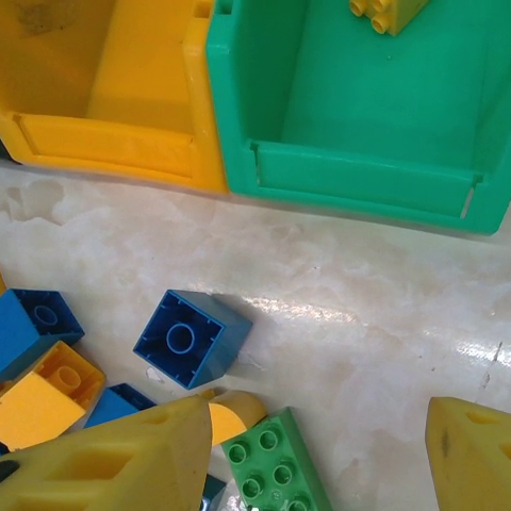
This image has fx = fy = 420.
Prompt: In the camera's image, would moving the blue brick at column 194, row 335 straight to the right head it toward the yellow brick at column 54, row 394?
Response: no

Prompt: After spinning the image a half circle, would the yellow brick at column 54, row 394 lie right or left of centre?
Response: right

